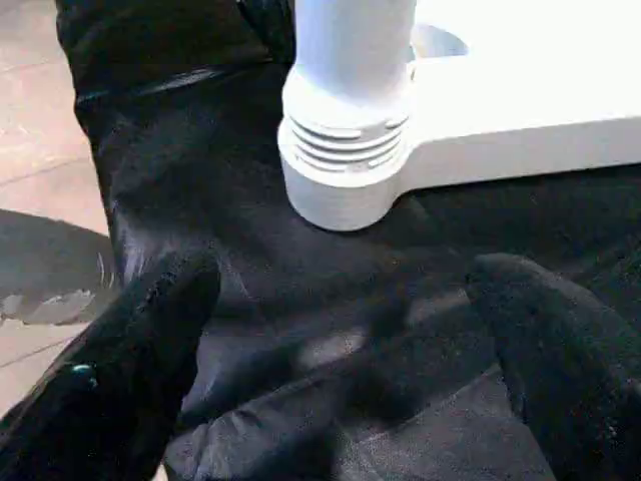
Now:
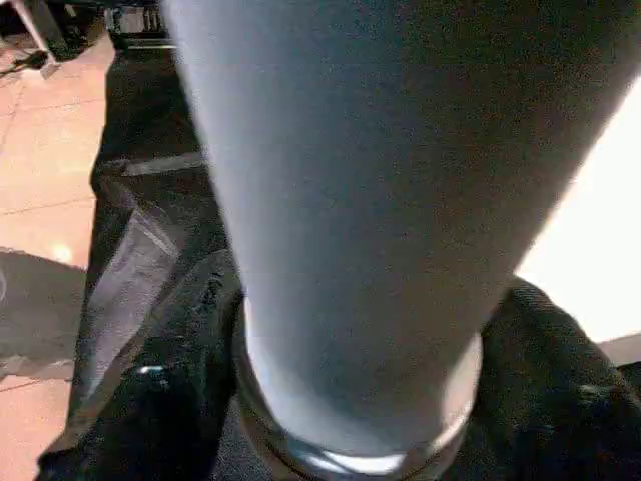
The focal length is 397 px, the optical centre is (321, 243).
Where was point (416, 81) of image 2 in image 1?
out of view
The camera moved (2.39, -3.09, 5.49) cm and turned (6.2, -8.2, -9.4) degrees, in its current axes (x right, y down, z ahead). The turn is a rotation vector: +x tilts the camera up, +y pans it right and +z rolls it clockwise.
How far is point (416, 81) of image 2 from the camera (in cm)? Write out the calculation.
Same point in image 1: out of view, so can't triangulate
Depth ≈ 3.5 cm
